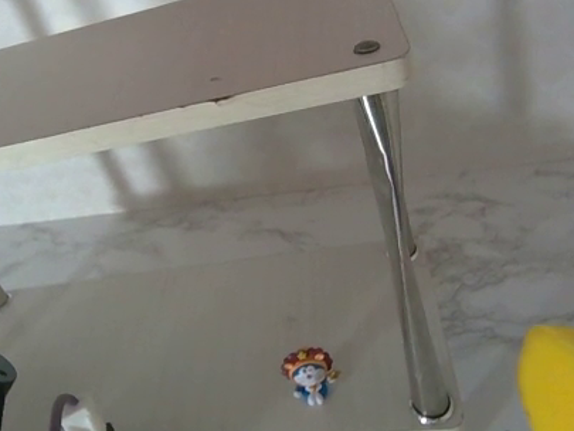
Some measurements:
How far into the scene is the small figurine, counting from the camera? 416 millimetres.
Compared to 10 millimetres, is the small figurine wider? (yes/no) Yes.
